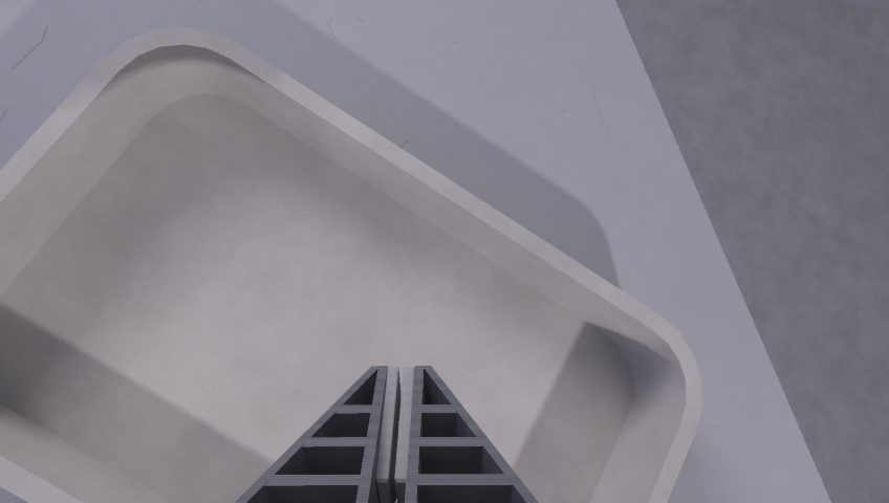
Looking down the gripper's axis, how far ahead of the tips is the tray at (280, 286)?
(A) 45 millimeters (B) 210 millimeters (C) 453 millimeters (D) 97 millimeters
D
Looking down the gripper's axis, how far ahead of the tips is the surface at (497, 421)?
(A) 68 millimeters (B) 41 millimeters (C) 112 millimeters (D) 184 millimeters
A
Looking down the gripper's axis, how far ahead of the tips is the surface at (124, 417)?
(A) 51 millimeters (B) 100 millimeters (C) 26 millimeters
A
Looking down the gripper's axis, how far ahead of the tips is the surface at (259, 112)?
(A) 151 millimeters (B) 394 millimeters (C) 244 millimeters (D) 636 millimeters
A
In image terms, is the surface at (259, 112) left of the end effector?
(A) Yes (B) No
A
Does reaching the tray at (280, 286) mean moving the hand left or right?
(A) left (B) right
A
